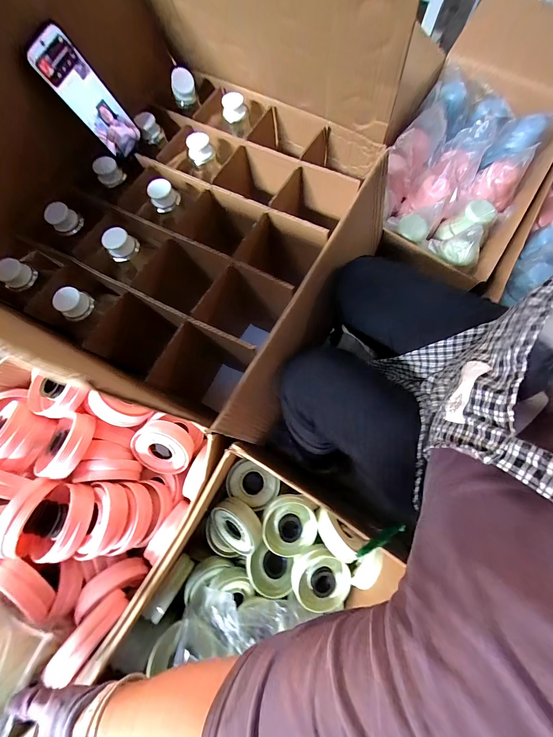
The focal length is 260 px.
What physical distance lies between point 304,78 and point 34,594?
42.90 inches

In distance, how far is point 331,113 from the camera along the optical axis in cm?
63.5

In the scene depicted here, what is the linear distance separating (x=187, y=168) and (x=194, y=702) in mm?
781

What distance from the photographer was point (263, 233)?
0.48 m

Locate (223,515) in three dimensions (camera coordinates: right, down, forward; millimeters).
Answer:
(-131, 363, 639)

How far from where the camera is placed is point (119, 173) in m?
0.49

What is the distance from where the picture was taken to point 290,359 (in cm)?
46.7

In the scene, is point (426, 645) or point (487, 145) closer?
point (426, 645)

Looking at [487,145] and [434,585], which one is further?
[487,145]

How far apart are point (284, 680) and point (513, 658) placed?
0.17 metres

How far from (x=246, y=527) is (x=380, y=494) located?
35.9cm

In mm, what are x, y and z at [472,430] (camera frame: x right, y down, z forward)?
(167, 53, 220)

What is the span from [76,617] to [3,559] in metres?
0.17

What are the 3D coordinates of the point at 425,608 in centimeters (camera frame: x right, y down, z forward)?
(8.9, 14.2, 15.4)

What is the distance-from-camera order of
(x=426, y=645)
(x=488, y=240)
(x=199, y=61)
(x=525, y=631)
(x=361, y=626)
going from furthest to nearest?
1. (x=488, y=240)
2. (x=199, y=61)
3. (x=361, y=626)
4. (x=426, y=645)
5. (x=525, y=631)

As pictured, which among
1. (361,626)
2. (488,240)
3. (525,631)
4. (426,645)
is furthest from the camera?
(488,240)

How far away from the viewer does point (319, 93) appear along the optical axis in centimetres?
55.1

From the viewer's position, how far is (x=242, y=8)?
38.8 centimetres

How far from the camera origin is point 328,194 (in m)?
0.55

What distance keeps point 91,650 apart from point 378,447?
58.4 centimetres

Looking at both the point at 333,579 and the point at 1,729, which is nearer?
the point at 1,729

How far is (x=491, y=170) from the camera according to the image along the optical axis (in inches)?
31.06

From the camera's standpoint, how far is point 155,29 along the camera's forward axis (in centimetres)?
48.7
